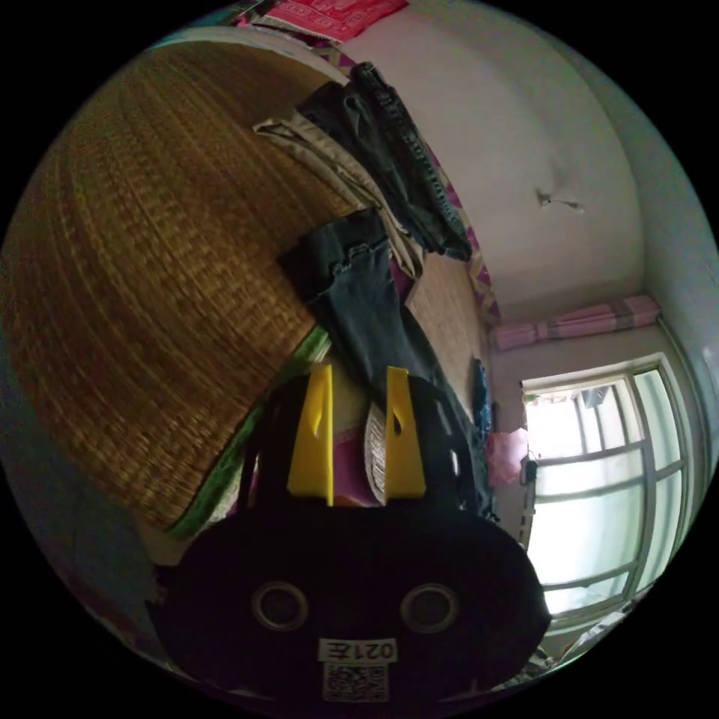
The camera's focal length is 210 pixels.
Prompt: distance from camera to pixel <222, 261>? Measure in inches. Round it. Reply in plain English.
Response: Pixel <222, 261> has a depth from the camera of 6 inches.

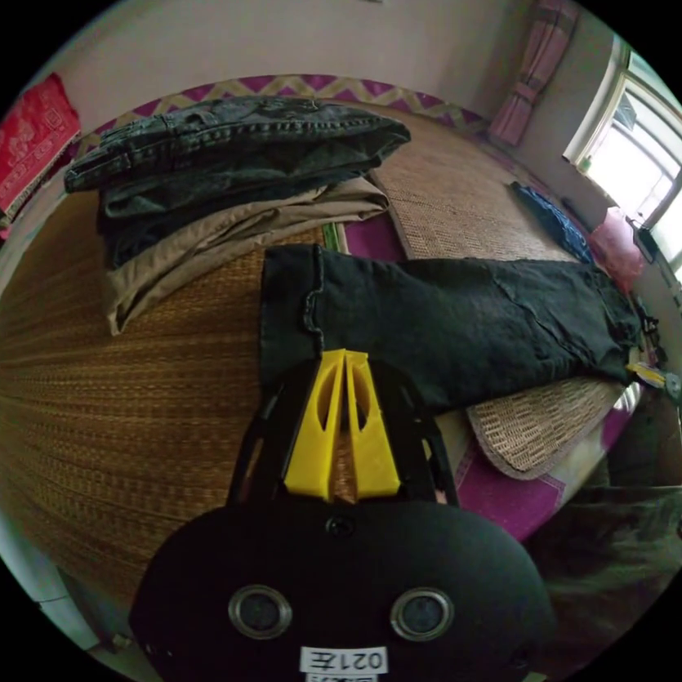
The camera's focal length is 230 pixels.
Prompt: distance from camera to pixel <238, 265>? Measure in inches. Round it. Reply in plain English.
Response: Pixel <238, 265> has a depth from the camera of 11 inches.

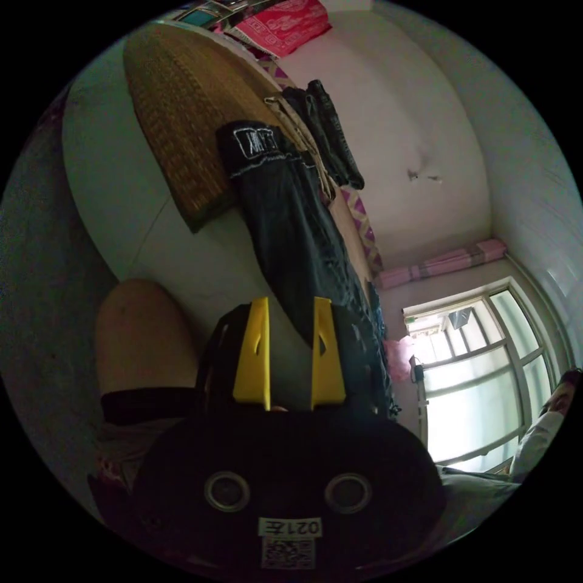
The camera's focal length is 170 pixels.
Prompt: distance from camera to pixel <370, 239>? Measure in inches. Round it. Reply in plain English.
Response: Pixel <370, 239> has a depth from the camera of 105 inches.

